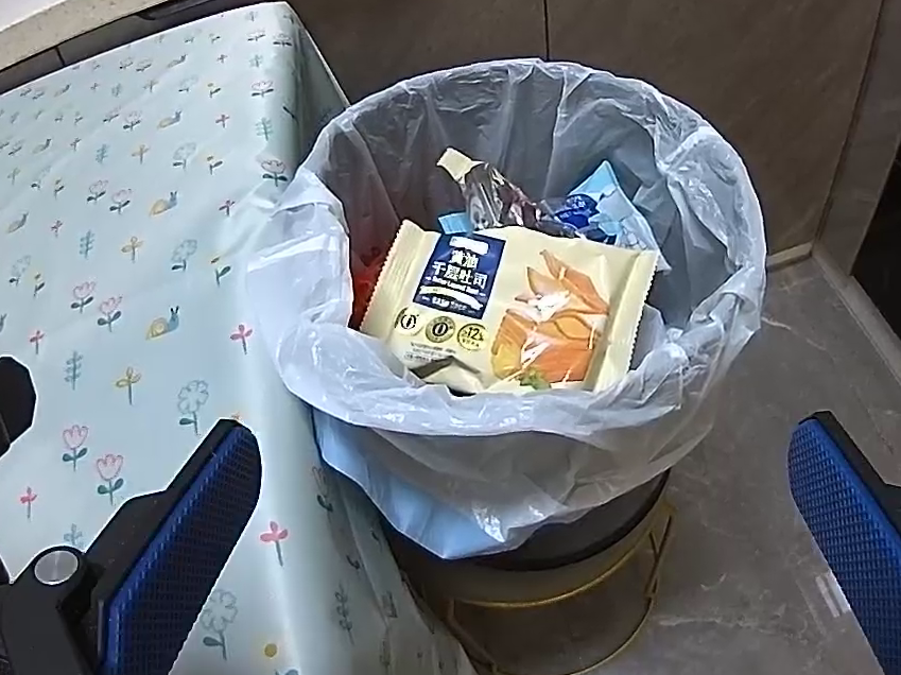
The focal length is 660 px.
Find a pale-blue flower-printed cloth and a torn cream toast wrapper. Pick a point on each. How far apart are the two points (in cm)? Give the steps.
Pale-blue flower-printed cloth: pixel (71, 226), depth: about 34.8 cm
Torn cream toast wrapper: pixel (507, 308), depth: about 34.1 cm
Offset across the image: about 28.4 cm
Depth offset = 34.8 - 34.1 = 0.7 cm
Distance = sqrt(offset across the image^2 + depth offset^2) = sqrt(28.4^2 + 0.7^2) = 28.4 cm
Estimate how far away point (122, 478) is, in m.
0.231
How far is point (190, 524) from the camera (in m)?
0.082
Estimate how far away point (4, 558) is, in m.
0.200
